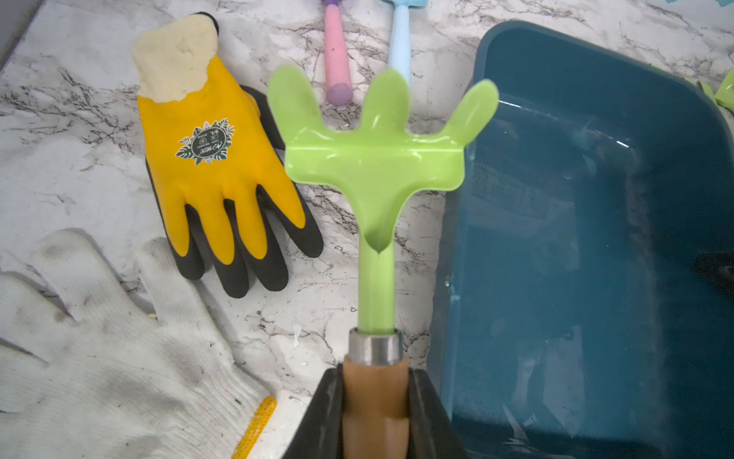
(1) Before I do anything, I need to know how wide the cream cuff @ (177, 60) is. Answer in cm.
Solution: About 6.4cm.
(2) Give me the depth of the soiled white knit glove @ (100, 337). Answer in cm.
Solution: About 17.5cm.
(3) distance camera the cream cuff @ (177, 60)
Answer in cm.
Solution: About 21.2cm.
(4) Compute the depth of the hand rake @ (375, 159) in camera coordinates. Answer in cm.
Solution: About 9.3cm.
